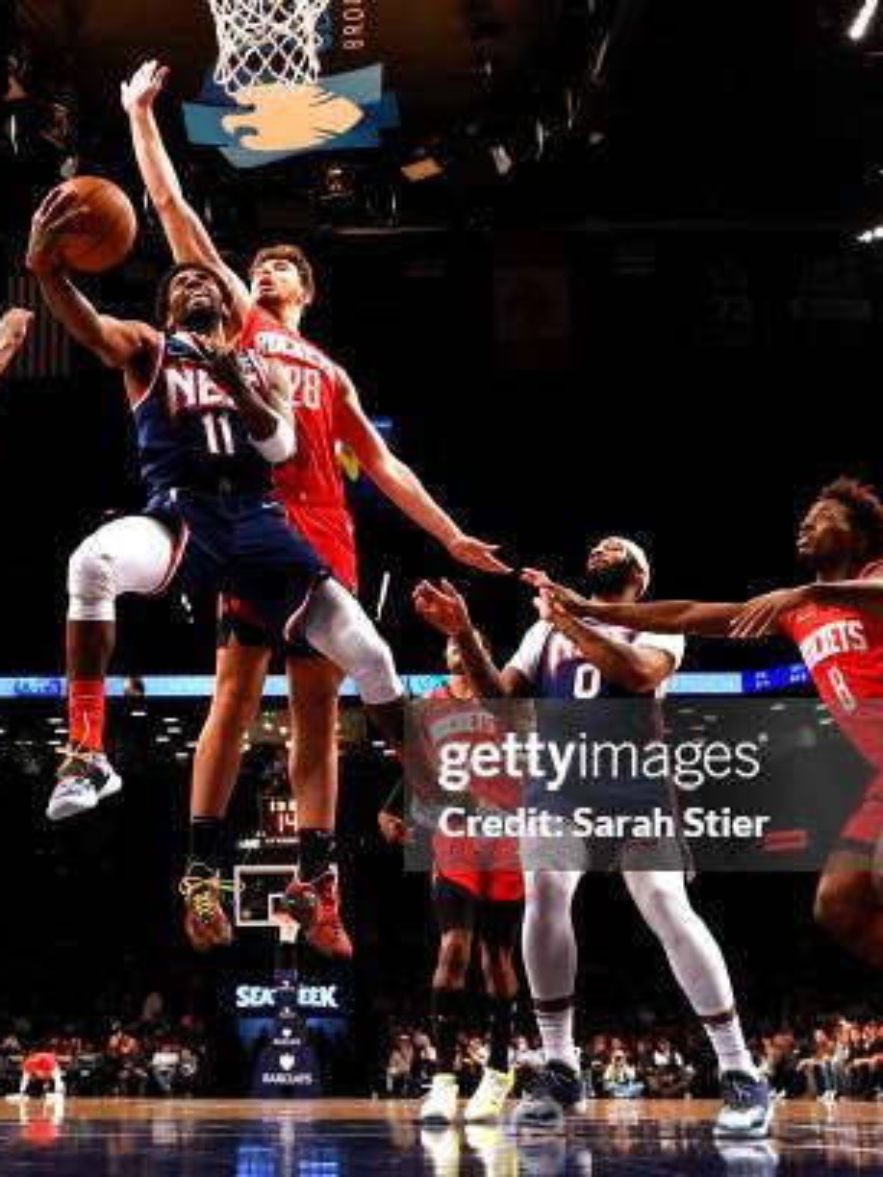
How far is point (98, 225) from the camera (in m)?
5.20
